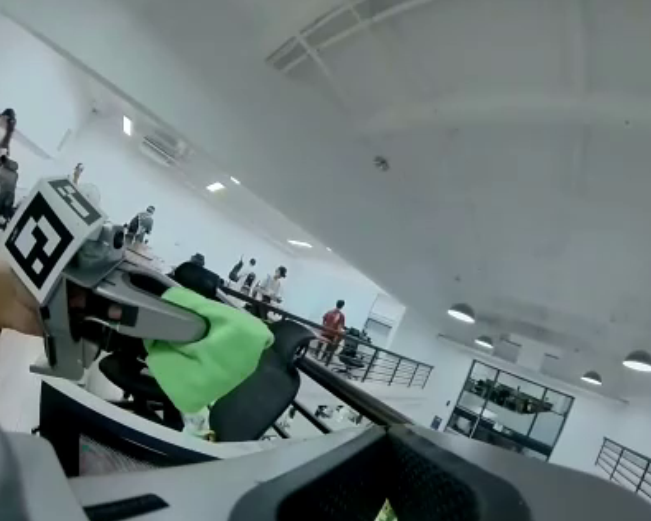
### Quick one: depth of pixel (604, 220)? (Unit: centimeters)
It's about 177.5 cm away.

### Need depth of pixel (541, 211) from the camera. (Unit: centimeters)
Somewhere near 240.0 cm.

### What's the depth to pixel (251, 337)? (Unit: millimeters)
The depth is 245 mm.

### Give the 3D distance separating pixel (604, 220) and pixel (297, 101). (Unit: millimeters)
The distance is about 3880 mm.

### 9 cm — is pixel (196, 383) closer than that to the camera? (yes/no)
no

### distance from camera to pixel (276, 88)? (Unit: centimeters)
It's 279.7 cm away.

